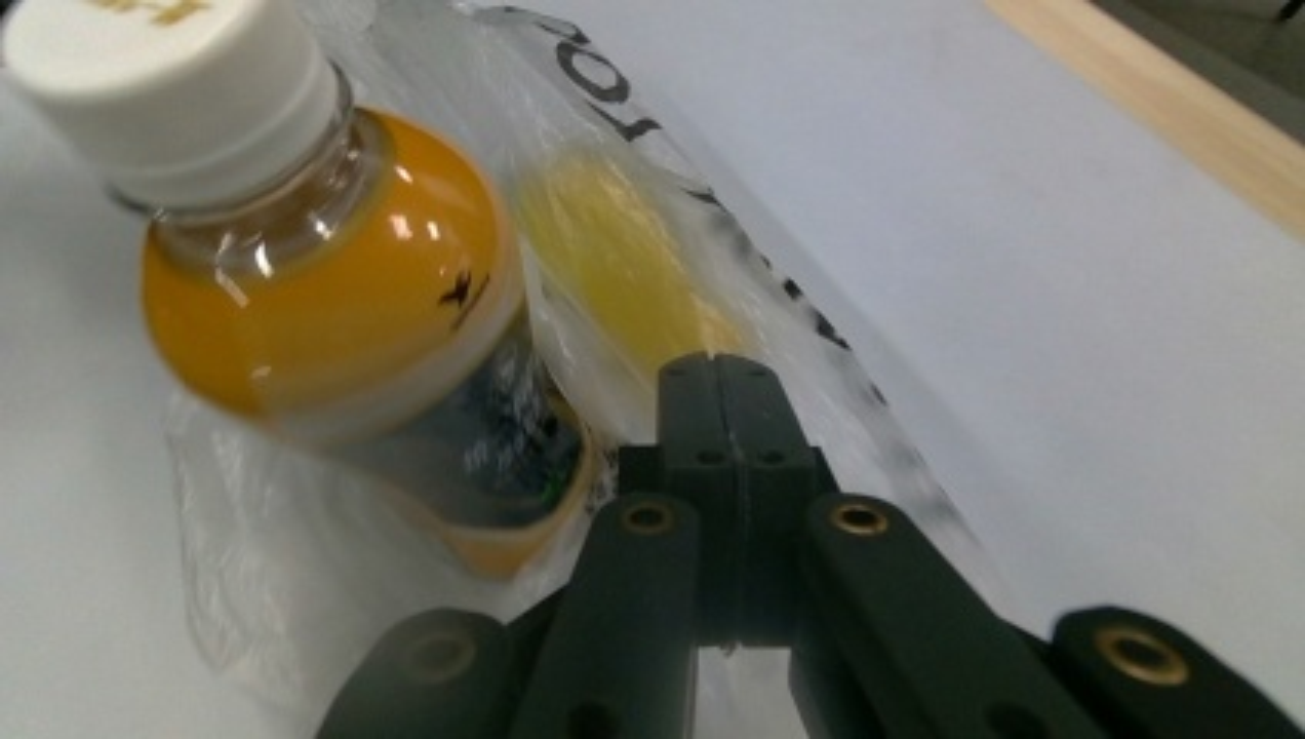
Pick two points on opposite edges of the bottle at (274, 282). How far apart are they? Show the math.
Actual span ≈ 4.8 cm
Endpoints: (186, 384), (410, 126)
Span in pixels = sqrt((410 - 186)^2 + (384 - 126)^2) = 342 px
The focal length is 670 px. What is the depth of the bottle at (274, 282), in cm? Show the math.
Distance from the camera = focal length * actual span / span in pixels = 670 * 4.8 / 342 = 9.4 cm
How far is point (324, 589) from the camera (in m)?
0.203
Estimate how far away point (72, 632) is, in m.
0.201
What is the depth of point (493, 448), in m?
0.132
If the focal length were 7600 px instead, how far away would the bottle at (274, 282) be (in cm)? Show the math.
Distance from the camera = focal length * actual span / span in pixels = 7600 * 4.8 / 342 = 106.7 cm
